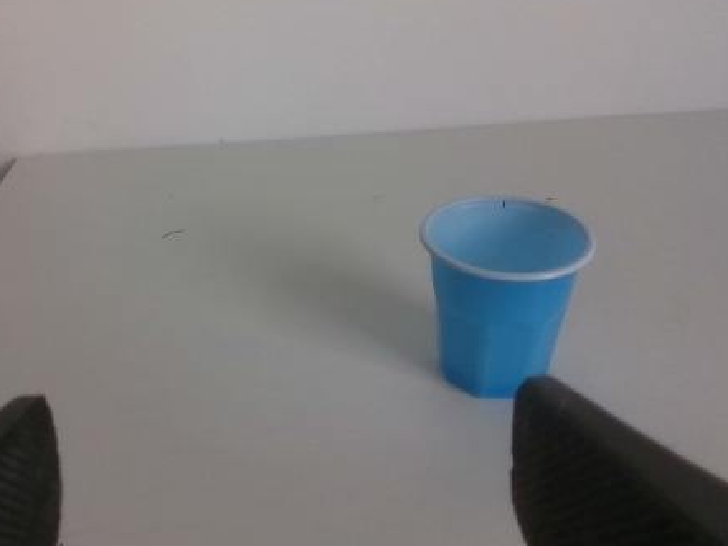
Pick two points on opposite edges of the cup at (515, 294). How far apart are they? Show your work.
Physical size: about 6.1 cm
Edge pixels: (436, 307), (573, 286)
Apparent size = sqrt((573 - 436)^2 + (307 - 286)^2) = 139 px
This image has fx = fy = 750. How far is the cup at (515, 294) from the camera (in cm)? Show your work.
Distance = focal length * physical size / apparent size = 750 * 6.1 / 139 = 32.9 cm
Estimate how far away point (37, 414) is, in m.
0.109
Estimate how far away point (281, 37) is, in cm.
61.0
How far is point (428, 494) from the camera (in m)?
0.311
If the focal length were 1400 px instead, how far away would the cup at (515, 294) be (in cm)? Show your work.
Distance = focal length * physical size / apparent size = 1400 * 6.1 / 139 = 61.4 cm
